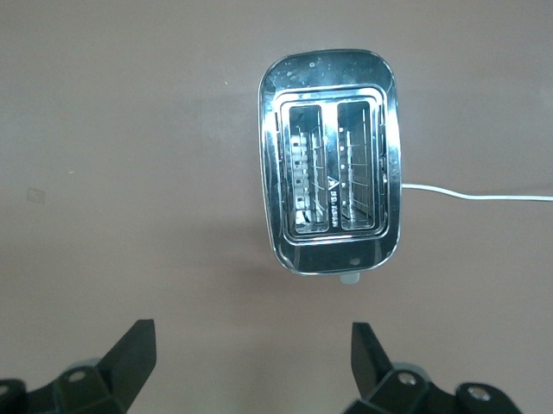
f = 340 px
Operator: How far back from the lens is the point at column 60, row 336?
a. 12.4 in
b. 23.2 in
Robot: b.
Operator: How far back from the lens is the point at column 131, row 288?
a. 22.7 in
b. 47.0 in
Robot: a.
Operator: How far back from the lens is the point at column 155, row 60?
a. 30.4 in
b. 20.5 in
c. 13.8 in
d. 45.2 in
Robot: b.
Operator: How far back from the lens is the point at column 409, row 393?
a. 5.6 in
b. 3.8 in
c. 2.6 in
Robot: b.
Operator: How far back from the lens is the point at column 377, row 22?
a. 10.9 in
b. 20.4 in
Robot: b.
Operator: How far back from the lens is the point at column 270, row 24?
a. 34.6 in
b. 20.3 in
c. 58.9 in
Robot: b.
